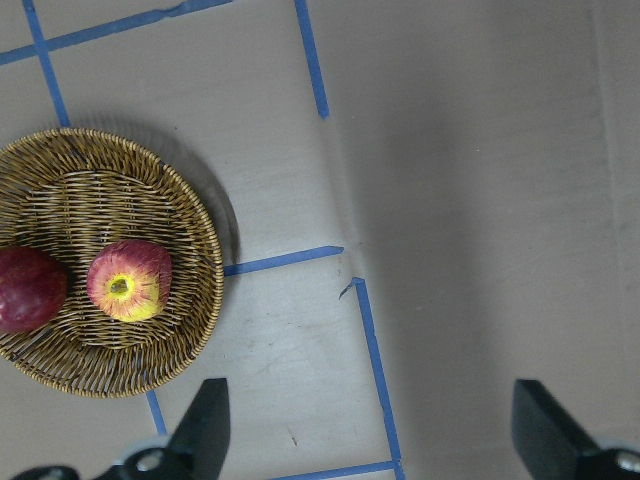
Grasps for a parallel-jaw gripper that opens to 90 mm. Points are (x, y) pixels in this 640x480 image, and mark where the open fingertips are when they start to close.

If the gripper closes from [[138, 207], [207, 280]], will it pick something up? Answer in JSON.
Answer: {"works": false, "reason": "misses"}

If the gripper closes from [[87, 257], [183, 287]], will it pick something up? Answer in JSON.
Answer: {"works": true}

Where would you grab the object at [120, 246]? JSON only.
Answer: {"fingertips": [[105, 236], [166, 318]]}

